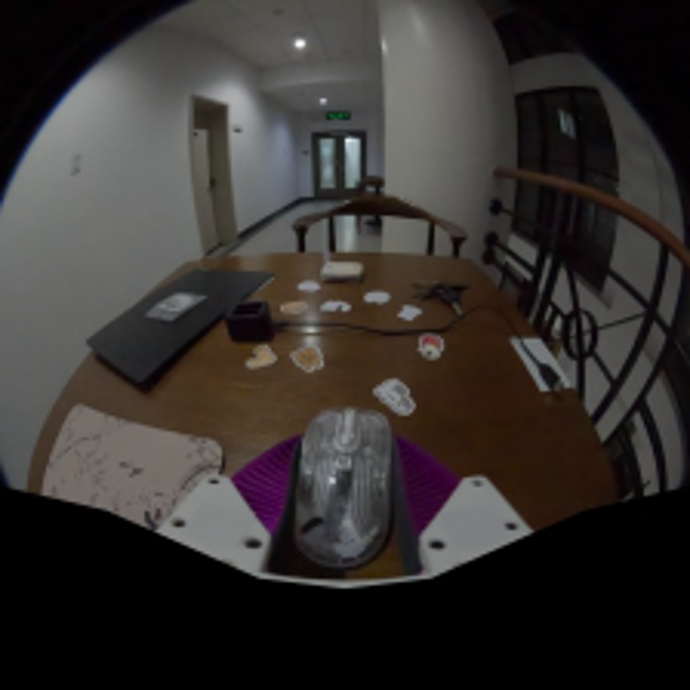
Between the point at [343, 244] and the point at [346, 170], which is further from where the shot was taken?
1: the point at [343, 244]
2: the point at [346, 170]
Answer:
2
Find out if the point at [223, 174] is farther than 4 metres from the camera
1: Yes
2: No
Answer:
2
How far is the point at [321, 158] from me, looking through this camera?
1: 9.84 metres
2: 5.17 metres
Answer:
2
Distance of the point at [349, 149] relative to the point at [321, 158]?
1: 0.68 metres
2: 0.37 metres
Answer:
1
